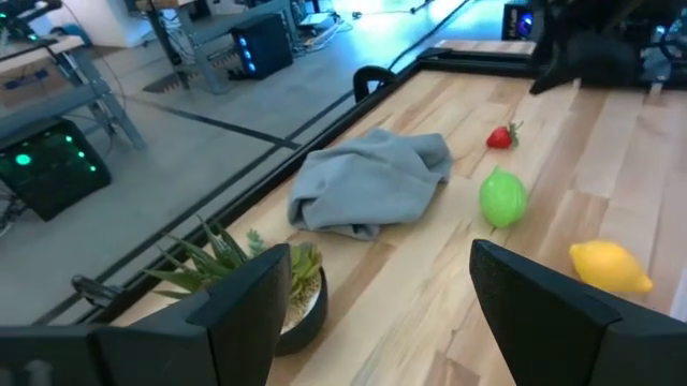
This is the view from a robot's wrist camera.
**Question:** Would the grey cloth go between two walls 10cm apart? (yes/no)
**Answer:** No

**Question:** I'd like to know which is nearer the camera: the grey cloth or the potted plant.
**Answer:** potted plant

